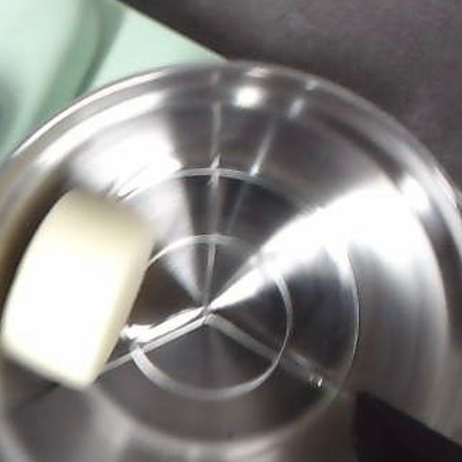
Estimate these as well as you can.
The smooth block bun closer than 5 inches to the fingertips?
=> yes
